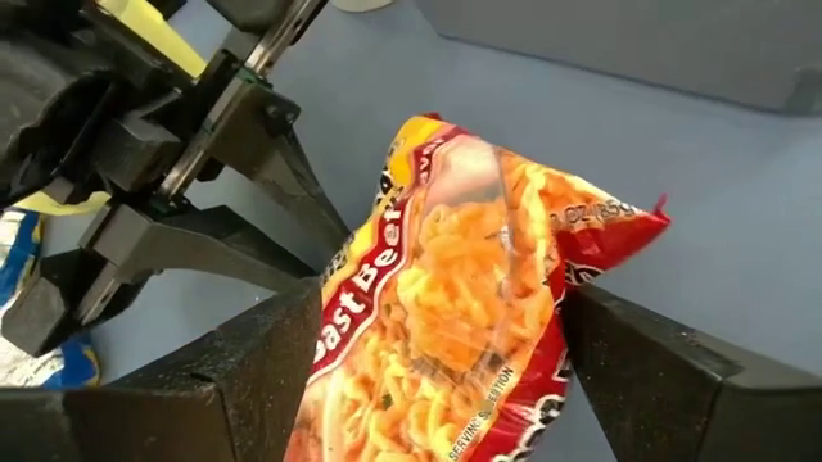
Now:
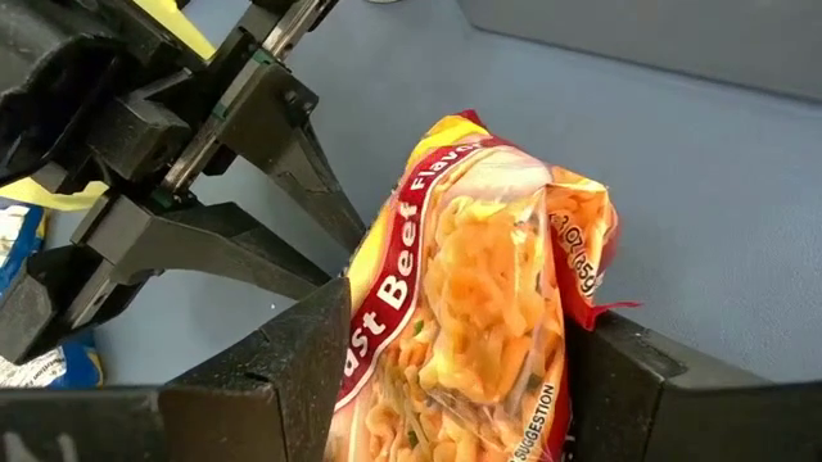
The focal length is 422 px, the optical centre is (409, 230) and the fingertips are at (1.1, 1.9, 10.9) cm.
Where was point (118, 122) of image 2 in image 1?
[117, 141]
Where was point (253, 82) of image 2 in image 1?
[236, 100]
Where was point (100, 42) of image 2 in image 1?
[99, 75]
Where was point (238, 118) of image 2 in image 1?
[223, 132]
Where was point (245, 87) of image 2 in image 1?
[230, 105]
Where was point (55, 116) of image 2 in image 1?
[61, 138]
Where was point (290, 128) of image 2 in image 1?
[272, 139]
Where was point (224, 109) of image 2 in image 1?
[211, 124]
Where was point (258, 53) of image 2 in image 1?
[241, 71]
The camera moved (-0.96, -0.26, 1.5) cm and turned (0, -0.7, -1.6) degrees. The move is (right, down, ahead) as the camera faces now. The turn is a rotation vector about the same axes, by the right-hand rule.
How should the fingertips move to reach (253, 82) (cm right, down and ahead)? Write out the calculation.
In image 1: (236, 100)
Lens distortion: small, but the parallax is too slight for a reliable depth
Depth by eye ≈ 13.0 cm
Right of the camera = (x - centre x) * depth / focal length = (253 - 409) * 13.0 / 422 = -4.8 cm
Down from the camera = (y - centre y) * depth / focal length = (82 - 230) * 13.0 / 422 = -4.6 cm
Offset = (right, down, depth) - fingertips = (-4.8, -4.6, 13.0) - (1.1, 1.9, 10.9) = (-5.9, -6.5, 2.1) cm
Would closing now pinch that exact spot? no
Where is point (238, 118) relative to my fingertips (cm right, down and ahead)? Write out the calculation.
In image 1: (223, 132)
Lens distortion: small
Corrected for the turn = (223, 132) rotated by (0, 0.7, 1.6) degrees = (232, 127)
Parallax in y = 127 - 118 = 9 px, too small to triangulate
Depth by eye ≈ 13.1 cm
Right of the camera = (x - centre x) * depth / focal length = (238 - 409) * 13.1 / 422 = -5.3 cm
Down from the camera = (y - centre y) * depth / focal length = (118 - 230) * 13.1 / 422 = -3.5 cm
Offset = (right, down, depth) - fingertips = (-5.3, -3.5, 13.1) - (1.1, 1.9, 10.9) = (-6.4, -5.4, 2.2) cm
Would closing now pinch that exact spot? no
